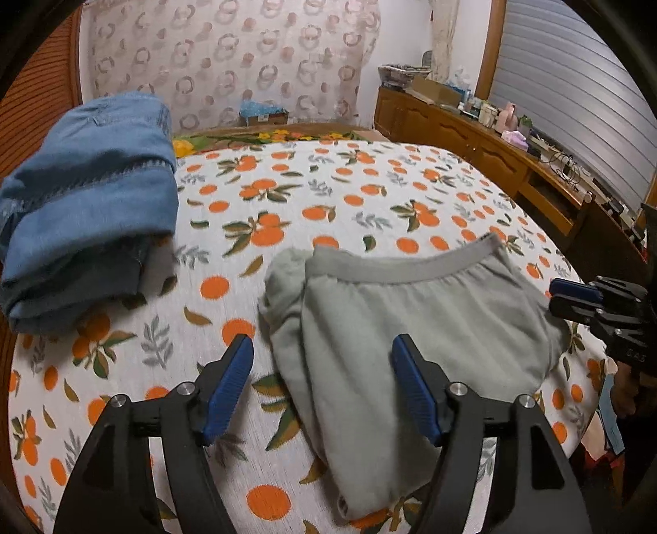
Give me the range from the camera to the spot at pixel [504, 202]. (in cm) A rough figure will do.
=> 32 cm
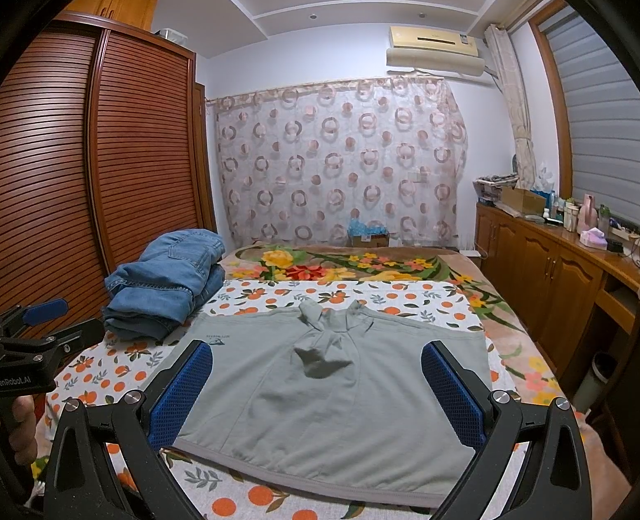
Give me the range from the camera to the spot at pixel [340, 444]. (in cm) A rough figure will do.
=> 16 cm
